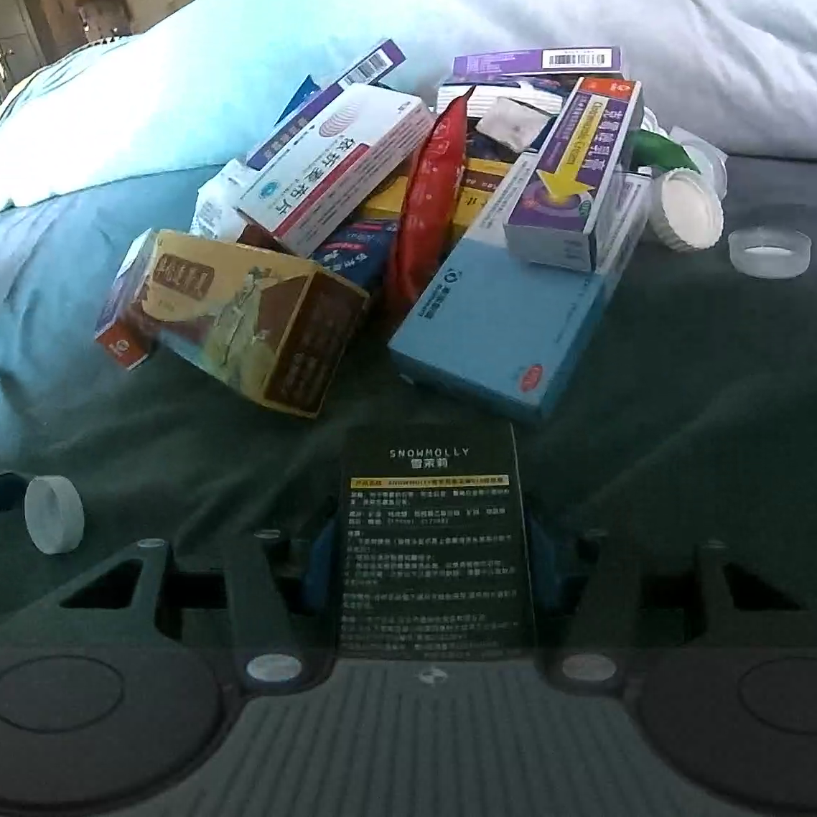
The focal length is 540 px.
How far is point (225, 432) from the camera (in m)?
0.198
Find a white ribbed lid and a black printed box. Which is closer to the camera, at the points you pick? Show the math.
White ribbed lid: at (688, 206), depth ≈ 20.7 cm
Black printed box: at (433, 545), depth ≈ 10.0 cm
Comparison: 10.0 < 20.7
Answer: black printed box
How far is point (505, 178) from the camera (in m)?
0.199
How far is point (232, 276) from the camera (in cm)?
18.8
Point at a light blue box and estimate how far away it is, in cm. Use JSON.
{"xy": [500, 329], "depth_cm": 16.7}
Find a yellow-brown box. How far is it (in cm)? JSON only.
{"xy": [256, 321], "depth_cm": 17.6}
